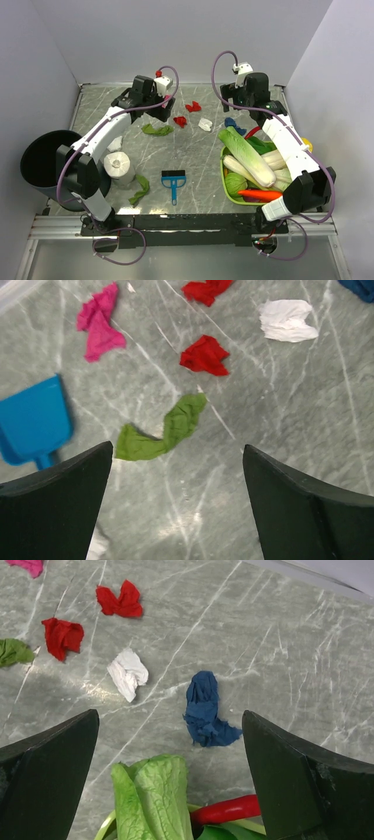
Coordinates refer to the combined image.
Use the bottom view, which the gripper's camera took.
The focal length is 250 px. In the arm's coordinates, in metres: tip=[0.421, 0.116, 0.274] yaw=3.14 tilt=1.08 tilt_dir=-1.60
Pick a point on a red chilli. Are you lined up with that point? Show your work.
Red chilli: pixel (228, 809)
Going straight down, the gripper lands at: (169, 729)
Offset right in the image ~ 0.065 m
Offset up in the image ~ -0.089 m
Image right, in the arm's axes = (cos(yaw), sin(yaw)) = (cos(3.14), sin(3.14)) = (-1.000, 0.002)
Image up, in the arm's axes = (-sin(yaw), cos(yaw)) = (-0.002, -1.000)
Move = offset right * image right + offset up * image up = 0.065 * (-1.000, 0.002) + (-0.089) * (-0.002, -1.000) = (-0.065, 0.089) m
New position = tip + move = (0.421, 0.116) + (-0.065, 0.089) = (0.356, 0.205) m
Length of the move = sqrt((-0.065)**2 + 0.089**2) = 0.110 m
Lined up (within 0.02 m)? 0.110 >= 0.02, so no
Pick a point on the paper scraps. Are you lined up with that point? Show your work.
Paper scraps: pixel (63, 635)
Going straight down, the gripper lands at: (169, 729)
Offset right in the image ~ -0.168 m
Offset up in the image ~ 0.145 m
Image right, in the arm's axes = (cos(yaw), sin(yaw)) = (cos(3.14), sin(3.14)) = (-1.000, 0.002)
Image up, in the arm's axes = (-sin(yaw), cos(yaw)) = (-0.002, -1.000)
Move = offset right * image right + offset up * image up = -0.168 * (-1.000, 0.002) + 0.145 * (-0.002, -1.000) = (0.168, -0.145) m
New position = tip + move = (0.421, 0.116) + (0.168, -0.145) = (0.589, -0.029) m
Length of the move = sqrt(0.168**2 + (-0.145)**2) = 0.222 m
Lined up (within 0.02 m)? 0.222 >= 0.02, so no
